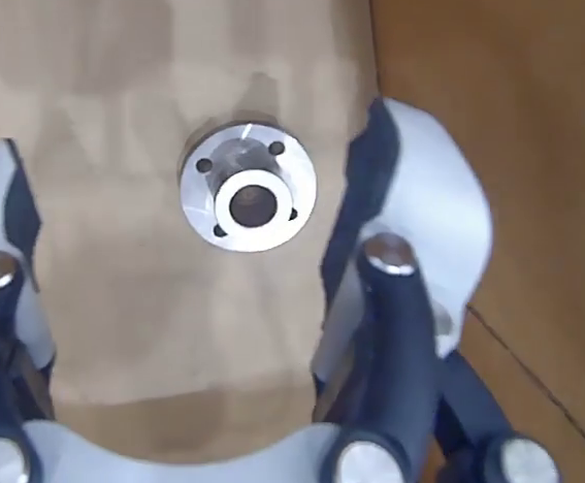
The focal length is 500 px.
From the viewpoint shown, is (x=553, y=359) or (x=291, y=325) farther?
(x=291, y=325)

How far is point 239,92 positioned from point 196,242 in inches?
2.70

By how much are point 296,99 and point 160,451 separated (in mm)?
194

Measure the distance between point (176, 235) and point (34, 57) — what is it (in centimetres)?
9.5

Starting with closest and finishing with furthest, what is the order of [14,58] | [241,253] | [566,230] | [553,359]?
1. [566,230]
2. [553,359]
3. [14,58]
4. [241,253]

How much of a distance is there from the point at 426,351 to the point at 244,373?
189 mm

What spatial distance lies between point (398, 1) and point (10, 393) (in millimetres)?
157

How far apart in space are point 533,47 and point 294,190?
112 mm

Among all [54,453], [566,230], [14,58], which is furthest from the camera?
[14,58]

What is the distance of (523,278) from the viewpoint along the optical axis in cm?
14.3

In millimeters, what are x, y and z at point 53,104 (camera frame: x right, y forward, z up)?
(-95, 178, 52)

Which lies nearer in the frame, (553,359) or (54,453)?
(54,453)

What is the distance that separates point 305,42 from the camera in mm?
185

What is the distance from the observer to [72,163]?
19.0 cm

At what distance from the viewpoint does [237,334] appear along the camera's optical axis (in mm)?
243

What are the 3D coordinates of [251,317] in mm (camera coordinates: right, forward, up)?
(-21, 239, -36)

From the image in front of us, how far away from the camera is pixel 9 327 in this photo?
7.4 cm

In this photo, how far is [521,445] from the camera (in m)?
0.082

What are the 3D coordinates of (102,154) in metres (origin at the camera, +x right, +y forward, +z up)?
(-0.078, 0.191, 0.033)

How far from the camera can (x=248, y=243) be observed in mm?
209

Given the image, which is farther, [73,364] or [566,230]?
[73,364]

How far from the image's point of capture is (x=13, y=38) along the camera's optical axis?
0.163 m

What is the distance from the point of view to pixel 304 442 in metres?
0.069
